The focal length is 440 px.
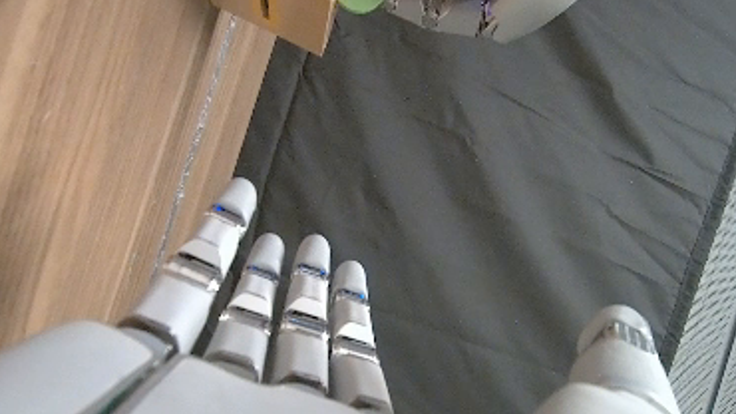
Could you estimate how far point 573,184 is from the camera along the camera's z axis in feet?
2.609

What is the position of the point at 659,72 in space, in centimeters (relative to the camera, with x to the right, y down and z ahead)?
(51.6, -21.2, 84.1)

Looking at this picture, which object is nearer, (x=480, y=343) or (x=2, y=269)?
(x=2, y=269)

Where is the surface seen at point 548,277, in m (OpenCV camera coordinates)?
(0.315, 0.118, 0.774)

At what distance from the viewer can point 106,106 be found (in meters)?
0.233

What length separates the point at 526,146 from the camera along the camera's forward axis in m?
0.783

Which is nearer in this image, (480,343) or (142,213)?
(142,213)

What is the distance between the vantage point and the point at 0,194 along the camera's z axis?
16.8 cm

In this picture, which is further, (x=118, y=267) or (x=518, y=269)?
(x=518, y=269)

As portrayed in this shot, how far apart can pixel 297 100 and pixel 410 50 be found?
20.0cm

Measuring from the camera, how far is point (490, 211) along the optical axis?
29.98 inches

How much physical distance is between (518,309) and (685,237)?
34.8 centimetres

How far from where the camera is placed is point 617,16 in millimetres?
834

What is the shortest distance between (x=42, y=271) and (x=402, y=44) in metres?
0.641

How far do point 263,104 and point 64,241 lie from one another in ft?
1.630

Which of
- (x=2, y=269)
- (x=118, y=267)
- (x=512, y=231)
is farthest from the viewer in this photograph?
(x=512, y=231)

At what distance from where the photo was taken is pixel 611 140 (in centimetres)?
81.5

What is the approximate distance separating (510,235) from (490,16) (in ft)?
1.601

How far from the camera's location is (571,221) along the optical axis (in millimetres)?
790

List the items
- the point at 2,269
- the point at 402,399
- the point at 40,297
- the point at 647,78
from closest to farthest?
1. the point at 2,269
2. the point at 40,297
3. the point at 402,399
4. the point at 647,78

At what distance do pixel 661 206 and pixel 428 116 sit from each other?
46.0 centimetres

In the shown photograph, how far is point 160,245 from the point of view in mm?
392

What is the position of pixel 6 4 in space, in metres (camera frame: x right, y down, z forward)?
(-0.117, -0.059, 0.151)
